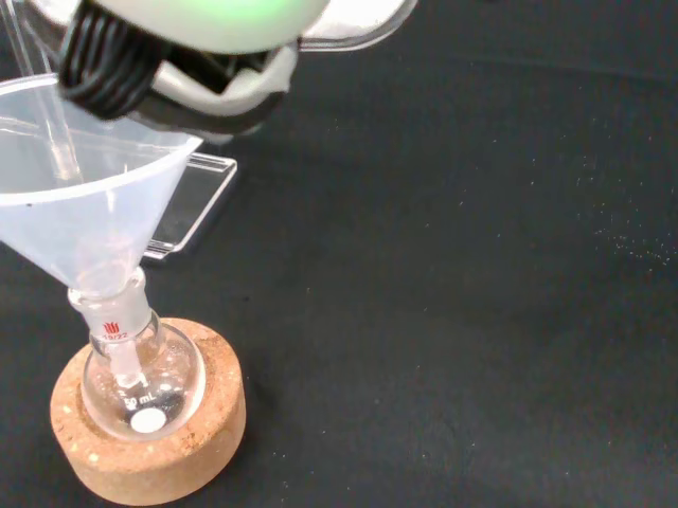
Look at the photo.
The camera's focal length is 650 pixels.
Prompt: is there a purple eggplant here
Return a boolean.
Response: false

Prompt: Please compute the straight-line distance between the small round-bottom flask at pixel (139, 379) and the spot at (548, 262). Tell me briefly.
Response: About 23.9 cm, straight-line.

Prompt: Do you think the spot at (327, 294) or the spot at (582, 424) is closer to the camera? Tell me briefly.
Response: That's the spot at (582, 424).

